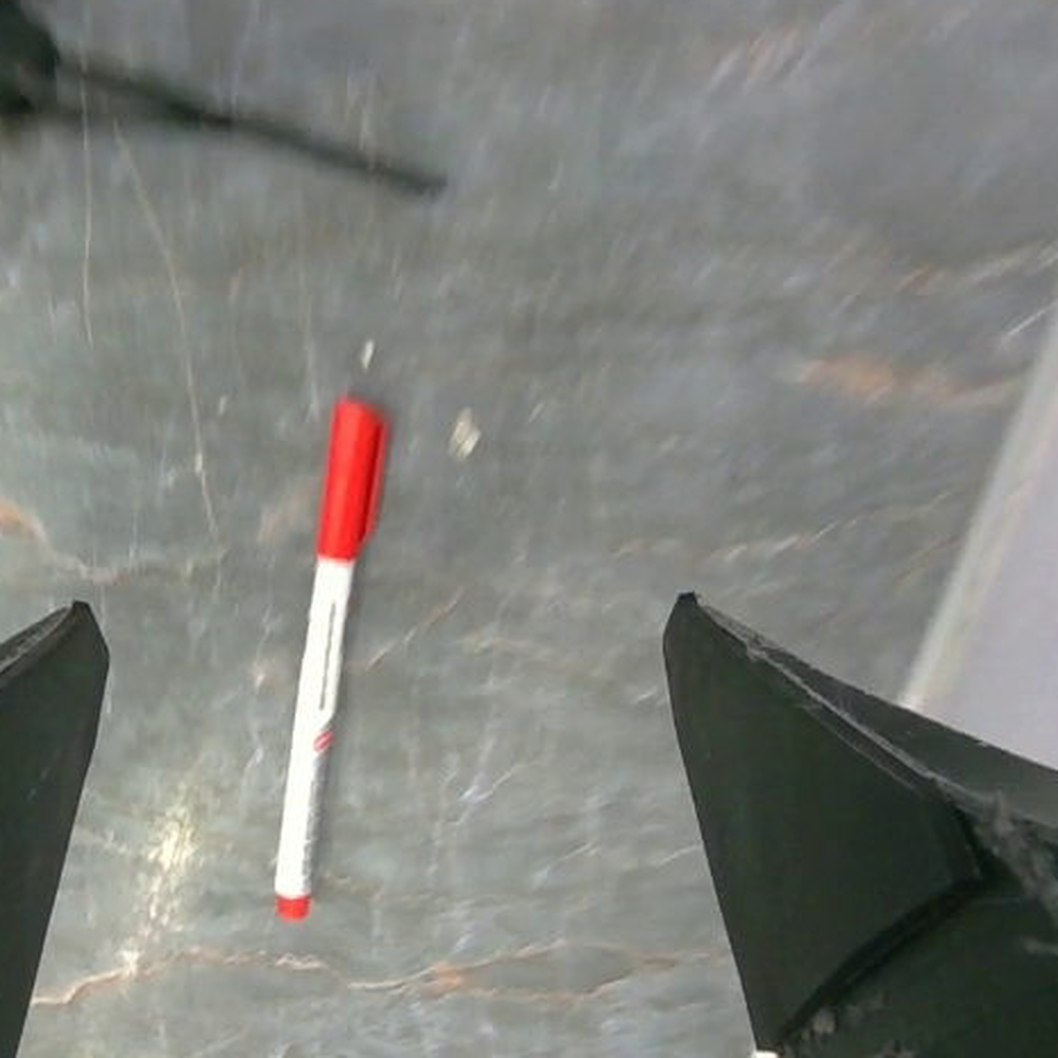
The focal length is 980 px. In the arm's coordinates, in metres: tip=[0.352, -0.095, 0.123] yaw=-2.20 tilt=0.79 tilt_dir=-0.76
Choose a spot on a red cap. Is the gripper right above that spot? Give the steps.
Red cap: pixel (357, 439)
Where the gripper would land: (335, 533)
Error right in the image ≈ 0.006 m
Error up in the image ≈ 0.026 m
Image right, in the arm's axes = (cos(yaw), sin(yaw)) = (cos(-2.20), sin(-2.20)) = (-0.589, -0.808)
Image up, in the arm's axes = (-sin(yaw), cos(yaw)) = (0.808, -0.589)
Move = error right × image right + error up × image up = 0.006 × (-0.589, -0.808) + 0.026 × (0.808, -0.589) = (0.017, -0.020) m
Target = tip + move = (0.352, -0.095) + (0.017, -0.020) = (0.369, -0.115) m
Length of the move = √(0.017² + (-0.020)²) = 0.026 m
Lined up (within 0.02 m)? 0.026 ≥ 0.02, so no
